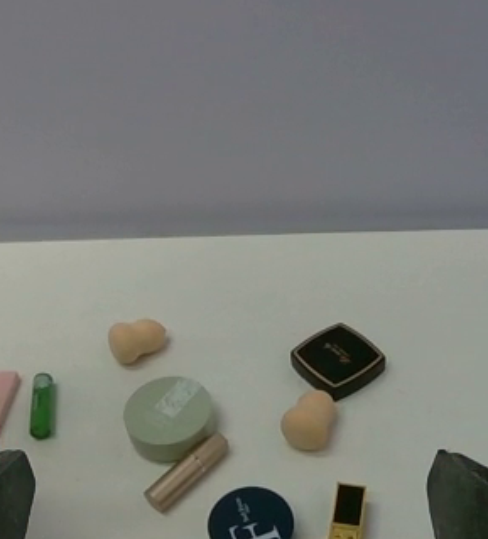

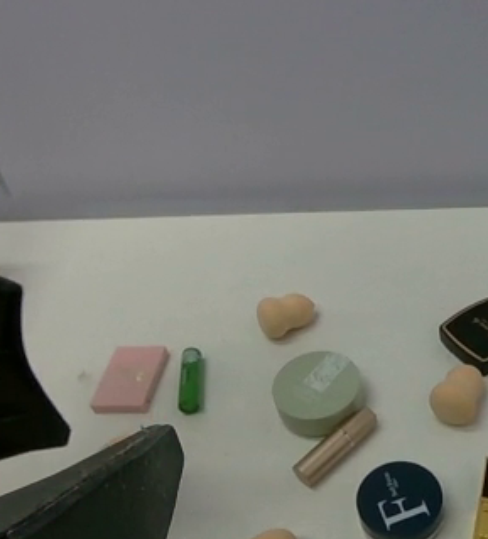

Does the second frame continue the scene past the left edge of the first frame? yes
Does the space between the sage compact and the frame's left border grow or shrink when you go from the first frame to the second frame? grow
